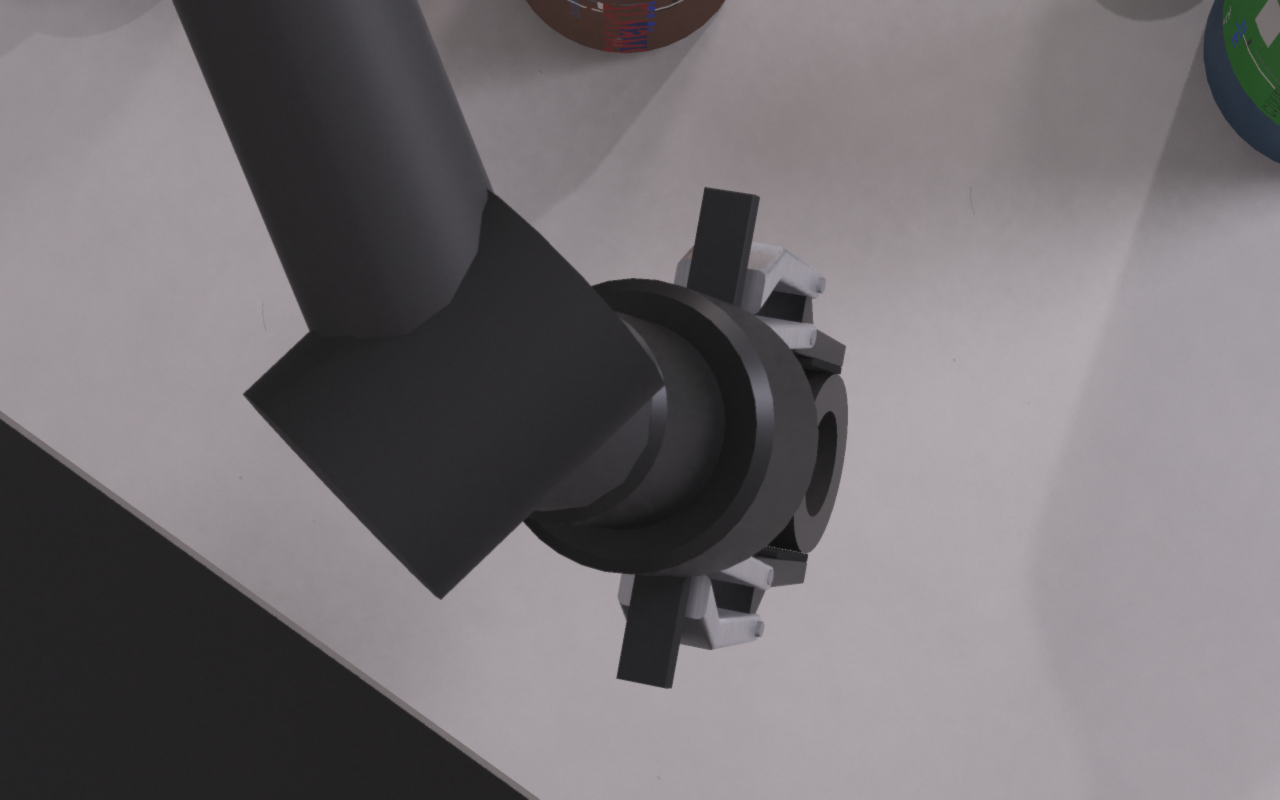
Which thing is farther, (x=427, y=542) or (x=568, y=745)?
(x=568, y=745)

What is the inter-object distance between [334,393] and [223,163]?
1.649ft

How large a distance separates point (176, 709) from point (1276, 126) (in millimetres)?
1069

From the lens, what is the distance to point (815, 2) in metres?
1.205

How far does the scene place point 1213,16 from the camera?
1.187 metres

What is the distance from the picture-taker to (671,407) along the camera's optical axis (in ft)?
2.624

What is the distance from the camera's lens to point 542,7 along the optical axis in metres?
1.179

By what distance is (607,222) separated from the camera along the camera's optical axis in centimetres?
119.2

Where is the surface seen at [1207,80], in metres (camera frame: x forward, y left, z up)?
(1.200, -0.201, 0.113)

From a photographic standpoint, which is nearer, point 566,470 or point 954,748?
point 566,470

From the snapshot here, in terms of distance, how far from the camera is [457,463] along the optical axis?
0.706 m

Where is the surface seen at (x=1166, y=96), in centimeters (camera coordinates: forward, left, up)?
(120.0, -18.6, 10.7)

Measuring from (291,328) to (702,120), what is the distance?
0.162m

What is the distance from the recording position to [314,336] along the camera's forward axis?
720mm

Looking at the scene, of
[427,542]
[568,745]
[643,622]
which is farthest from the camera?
[568,745]

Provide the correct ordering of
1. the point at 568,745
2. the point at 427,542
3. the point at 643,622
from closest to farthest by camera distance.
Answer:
the point at 427,542, the point at 643,622, the point at 568,745

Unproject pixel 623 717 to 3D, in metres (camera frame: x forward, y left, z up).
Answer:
(1.166, 0.006, -0.109)

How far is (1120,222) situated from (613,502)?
1.446 feet

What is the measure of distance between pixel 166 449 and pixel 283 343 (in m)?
0.055

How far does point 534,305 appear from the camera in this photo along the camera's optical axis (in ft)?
2.317

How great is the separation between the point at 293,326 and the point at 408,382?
0.489 meters

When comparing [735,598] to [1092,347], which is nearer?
[735,598]

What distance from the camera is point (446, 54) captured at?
1.201m
